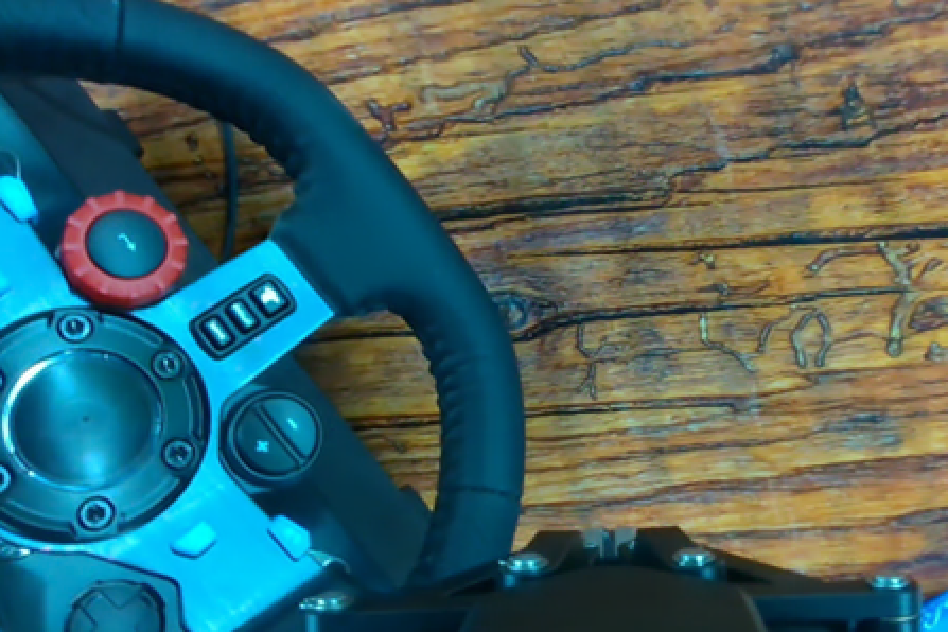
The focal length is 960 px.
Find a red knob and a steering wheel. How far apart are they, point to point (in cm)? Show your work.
Red knob: pixel (126, 244), depth ≈ 29.7 cm
Steering wheel: pixel (22, 24), depth ≈ 29.0 cm
Offset across the image ≈ 7.2 cm
Depth offset = 29.7 − 29.0 = 0.7 cm
Total distance = √(offset across the image² + depth offset²) = √(7.2² + 0.7²) = 7.2 cm
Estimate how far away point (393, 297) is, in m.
0.34
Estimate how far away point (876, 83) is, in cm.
41.4
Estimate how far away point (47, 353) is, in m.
0.28
